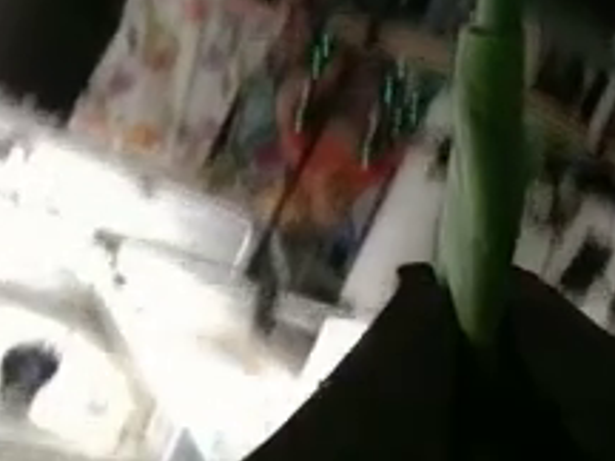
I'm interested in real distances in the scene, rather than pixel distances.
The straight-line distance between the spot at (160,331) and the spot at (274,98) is 1.5 m.
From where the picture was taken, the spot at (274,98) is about 5.0 m away.
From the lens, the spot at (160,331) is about 5.3 m away.
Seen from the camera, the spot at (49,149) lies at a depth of 4.9 m.
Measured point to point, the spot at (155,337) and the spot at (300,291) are 0.9 m apart.
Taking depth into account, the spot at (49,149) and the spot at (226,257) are 1.2 m apart.
